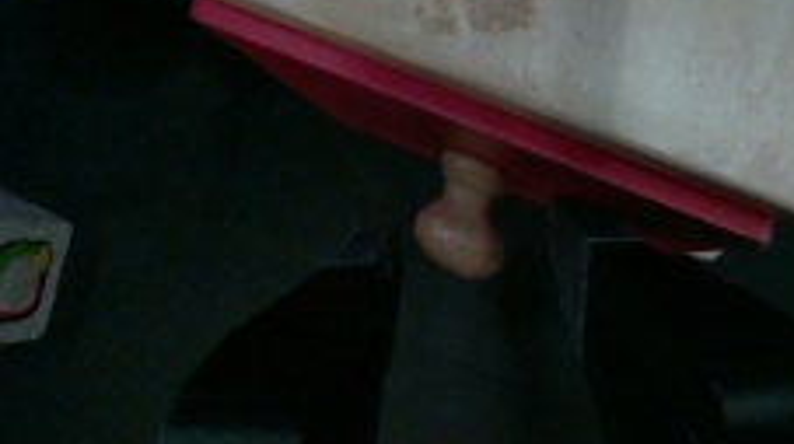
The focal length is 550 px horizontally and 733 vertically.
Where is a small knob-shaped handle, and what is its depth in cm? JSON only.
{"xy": [463, 235], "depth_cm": 14.0}
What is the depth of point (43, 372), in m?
0.23
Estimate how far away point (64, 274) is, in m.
0.24
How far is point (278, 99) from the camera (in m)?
0.23
